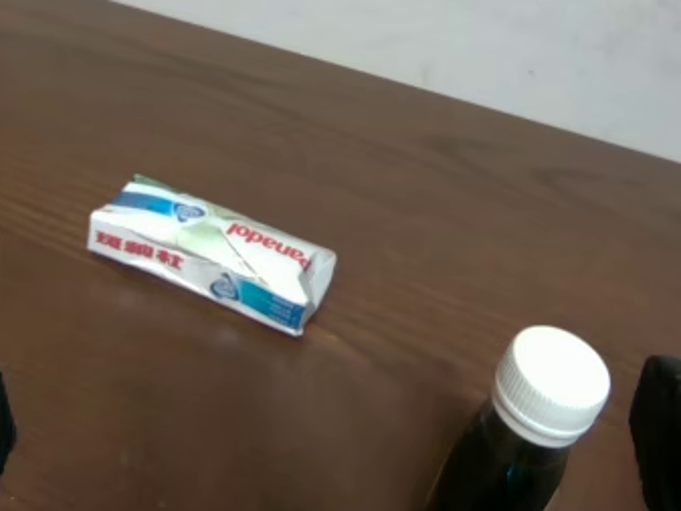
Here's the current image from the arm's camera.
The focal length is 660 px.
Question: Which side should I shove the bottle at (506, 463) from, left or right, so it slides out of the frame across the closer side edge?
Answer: Left

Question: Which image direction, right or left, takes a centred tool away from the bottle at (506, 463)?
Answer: Left

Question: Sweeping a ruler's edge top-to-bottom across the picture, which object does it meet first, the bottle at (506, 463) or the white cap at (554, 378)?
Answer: The white cap

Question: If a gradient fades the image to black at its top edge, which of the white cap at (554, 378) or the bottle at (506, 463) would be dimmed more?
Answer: The white cap

